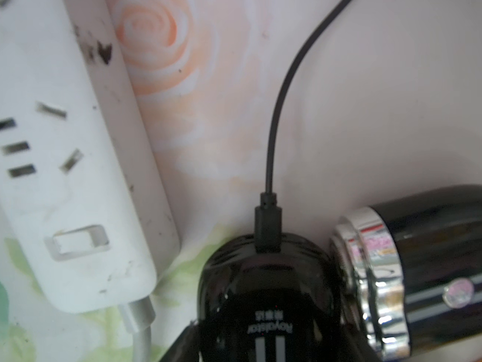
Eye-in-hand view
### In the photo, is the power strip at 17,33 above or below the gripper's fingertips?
above

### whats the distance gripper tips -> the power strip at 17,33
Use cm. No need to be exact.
12 cm

